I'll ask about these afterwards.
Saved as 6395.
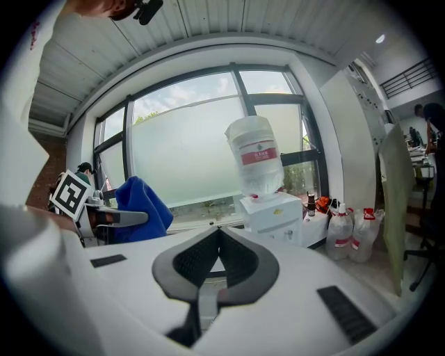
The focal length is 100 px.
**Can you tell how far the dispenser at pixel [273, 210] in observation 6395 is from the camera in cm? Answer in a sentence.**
Seen from the camera, the dispenser at pixel [273, 210] in observation 6395 lies at a depth of 46.6 cm.

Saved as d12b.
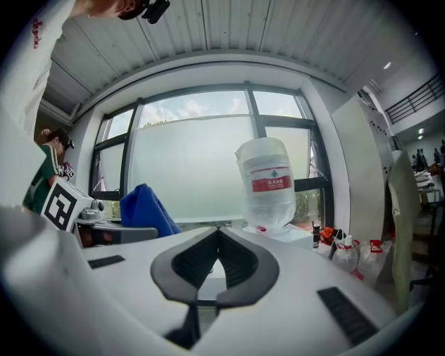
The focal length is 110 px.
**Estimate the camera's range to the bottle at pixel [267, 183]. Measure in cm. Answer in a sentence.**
The scene depth at the bottle at pixel [267, 183] is 43.7 cm.

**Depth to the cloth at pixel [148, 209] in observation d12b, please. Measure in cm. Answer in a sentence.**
Measured from the camera, the cloth at pixel [148, 209] in observation d12b is 15.1 cm away.

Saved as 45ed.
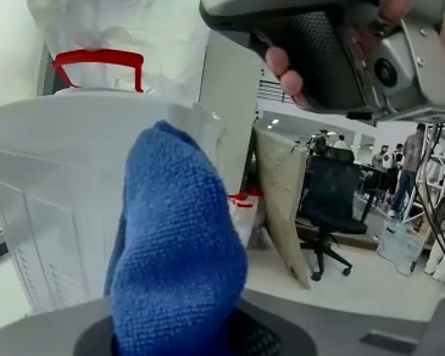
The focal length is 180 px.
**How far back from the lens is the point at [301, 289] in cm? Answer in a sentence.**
The estimated depth of the point at [301, 289] from the camera is 115.5 cm.

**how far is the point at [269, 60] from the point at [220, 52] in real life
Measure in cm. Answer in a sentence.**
The point at [220, 52] and the point at [269, 60] are 137.3 cm apart.

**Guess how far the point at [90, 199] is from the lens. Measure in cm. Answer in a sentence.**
In camera coordinates, the point at [90, 199] has a depth of 10.8 cm.

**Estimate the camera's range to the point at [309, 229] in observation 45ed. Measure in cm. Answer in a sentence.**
The point at [309, 229] in observation 45ed appears at a camera distance of 169.2 cm.

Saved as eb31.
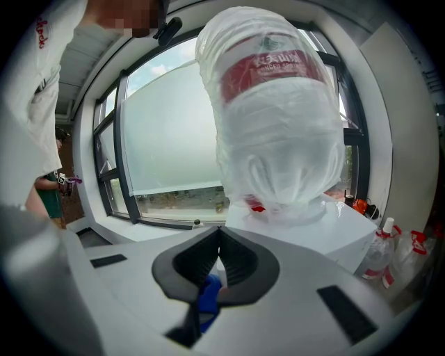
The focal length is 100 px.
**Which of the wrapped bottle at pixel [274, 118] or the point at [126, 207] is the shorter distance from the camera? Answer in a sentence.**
The nearer to the camera, of the wrapped bottle at pixel [274, 118] and the point at [126, 207], is the wrapped bottle at pixel [274, 118].

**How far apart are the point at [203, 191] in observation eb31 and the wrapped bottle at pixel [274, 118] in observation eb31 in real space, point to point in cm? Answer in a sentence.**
The direct distance between the point at [203, 191] in observation eb31 and the wrapped bottle at pixel [274, 118] in observation eb31 works out to 116.3 cm.

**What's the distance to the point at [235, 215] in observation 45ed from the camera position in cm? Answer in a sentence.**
The scene depth at the point at [235, 215] in observation 45ed is 113.4 cm.

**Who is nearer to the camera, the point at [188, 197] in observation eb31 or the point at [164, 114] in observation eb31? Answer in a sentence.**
Between the point at [188, 197] in observation eb31 and the point at [164, 114] in observation eb31, the one closer to the camera is the point at [164, 114] in observation eb31.

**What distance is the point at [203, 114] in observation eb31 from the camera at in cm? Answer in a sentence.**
The camera is separated from the point at [203, 114] in observation eb31 by 78.1 cm.

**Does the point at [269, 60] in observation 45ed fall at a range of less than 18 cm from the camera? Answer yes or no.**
yes

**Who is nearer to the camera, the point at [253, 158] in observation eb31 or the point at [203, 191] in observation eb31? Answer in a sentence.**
Between the point at [253, 158] in observation eb31 and the point at [203, 191] in observation eb31, the one more in the foreground is the point at [253, 158] in observation eb31.

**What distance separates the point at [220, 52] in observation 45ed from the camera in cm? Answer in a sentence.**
The point at [220, 52] in observation 45ed appears at a camera distance of 121.3 cm.

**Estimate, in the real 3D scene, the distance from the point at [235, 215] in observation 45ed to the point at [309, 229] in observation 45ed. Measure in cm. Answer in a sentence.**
The segment joining the point at [235, 215] in observation 45ed and the point at [309, 229] in observation 45ed has a length of 97.6 cm.

